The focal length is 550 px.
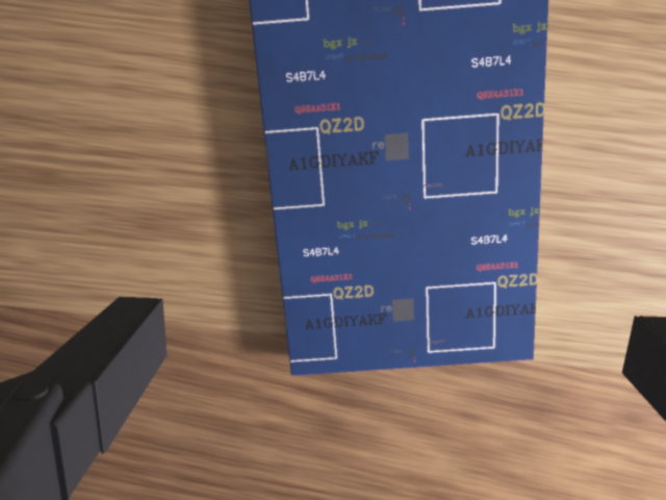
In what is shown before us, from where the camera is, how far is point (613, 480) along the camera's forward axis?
0.437m

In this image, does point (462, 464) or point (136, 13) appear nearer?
point (136, 13)

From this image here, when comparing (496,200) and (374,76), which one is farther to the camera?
(496,200)

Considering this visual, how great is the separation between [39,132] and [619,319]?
417mm

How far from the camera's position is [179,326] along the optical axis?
0.395 metres

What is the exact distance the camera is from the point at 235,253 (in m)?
0.378

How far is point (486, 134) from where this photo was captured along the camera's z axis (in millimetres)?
326

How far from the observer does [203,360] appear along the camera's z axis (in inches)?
15.90

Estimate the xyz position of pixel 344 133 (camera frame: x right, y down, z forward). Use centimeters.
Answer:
(0.7, -6.9, 32.6)

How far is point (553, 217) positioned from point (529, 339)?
84 mm

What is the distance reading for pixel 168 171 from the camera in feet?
1.182

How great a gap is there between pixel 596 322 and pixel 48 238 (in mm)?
390

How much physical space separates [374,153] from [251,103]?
86 millimetres

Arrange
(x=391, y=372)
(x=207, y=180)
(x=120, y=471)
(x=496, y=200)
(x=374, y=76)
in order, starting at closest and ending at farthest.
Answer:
(x=374, y=76)
(x=496, y=200)
(x=207, y=180)
(x=391, y=372)
(x=120, y=471)

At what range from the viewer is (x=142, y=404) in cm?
41.5

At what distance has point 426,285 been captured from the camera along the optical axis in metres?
0.356

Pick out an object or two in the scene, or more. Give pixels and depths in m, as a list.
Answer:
- book (404, 177): 0.334 m

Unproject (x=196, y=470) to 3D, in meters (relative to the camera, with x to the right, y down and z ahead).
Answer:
(-0.108, 0.174, 0.434)
